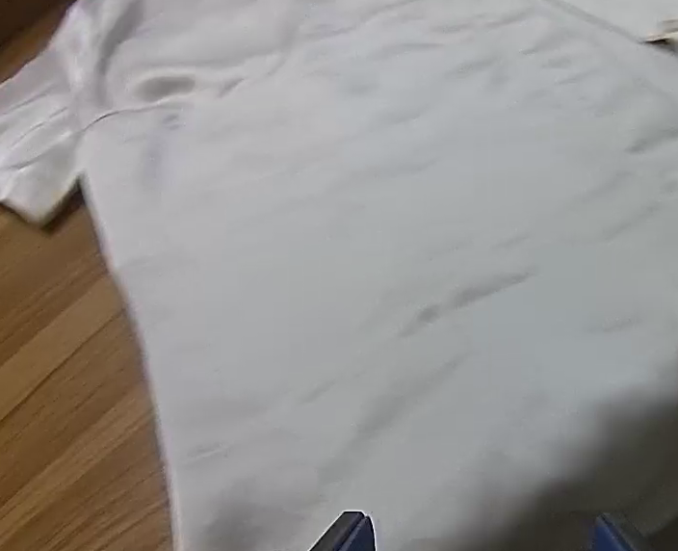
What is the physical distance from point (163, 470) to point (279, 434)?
6.3cm

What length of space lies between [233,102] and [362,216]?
0.130 meters

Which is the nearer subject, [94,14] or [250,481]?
[250,481]

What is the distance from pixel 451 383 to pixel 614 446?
0.058 m

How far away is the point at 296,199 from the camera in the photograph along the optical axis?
0.318m

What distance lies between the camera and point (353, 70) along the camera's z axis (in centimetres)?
36.1

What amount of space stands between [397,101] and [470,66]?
0.127ft

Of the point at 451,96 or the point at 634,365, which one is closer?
the point at 634,365

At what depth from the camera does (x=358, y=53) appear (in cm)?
36.9

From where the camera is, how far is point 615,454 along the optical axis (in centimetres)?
20.7

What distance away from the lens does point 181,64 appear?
0.424 meters

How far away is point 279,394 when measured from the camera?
9.97 inches

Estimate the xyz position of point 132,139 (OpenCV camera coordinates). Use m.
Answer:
(-0.118, -0.077, 0.389)

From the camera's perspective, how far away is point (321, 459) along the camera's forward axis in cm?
23.1

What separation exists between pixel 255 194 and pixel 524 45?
145 mm

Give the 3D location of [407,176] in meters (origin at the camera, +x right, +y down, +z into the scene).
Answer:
(0.028, -0.042, 0.302)

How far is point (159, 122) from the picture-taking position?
393 mm

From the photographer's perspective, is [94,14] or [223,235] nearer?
[223,235]

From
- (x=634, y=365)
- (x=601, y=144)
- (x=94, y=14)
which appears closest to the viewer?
(x=634, y=365)

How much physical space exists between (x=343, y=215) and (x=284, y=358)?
0.232ft

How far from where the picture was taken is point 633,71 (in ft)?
0.962

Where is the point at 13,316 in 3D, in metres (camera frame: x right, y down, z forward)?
(-0.182, 0.018, 0.369)

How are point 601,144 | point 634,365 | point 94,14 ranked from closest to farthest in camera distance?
1. point 634,365
2. point 601,144
3. point 94,14
